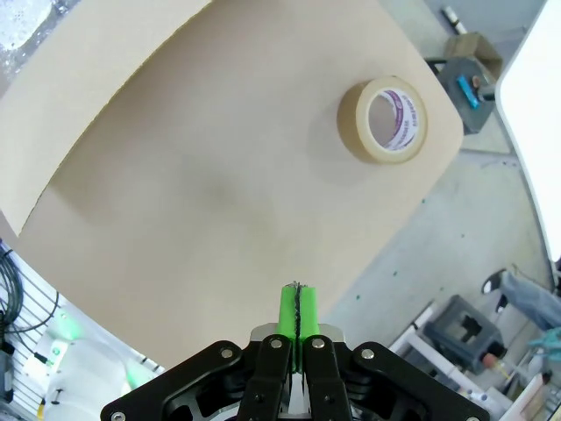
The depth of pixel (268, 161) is 385 mm.
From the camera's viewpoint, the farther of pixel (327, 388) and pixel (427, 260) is pixel (427, 260).
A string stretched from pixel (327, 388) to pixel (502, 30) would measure 2482 mm.
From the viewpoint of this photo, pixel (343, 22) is 367 mm away.
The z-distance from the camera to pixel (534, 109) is 524 mm.
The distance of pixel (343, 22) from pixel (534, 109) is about 516 mm.
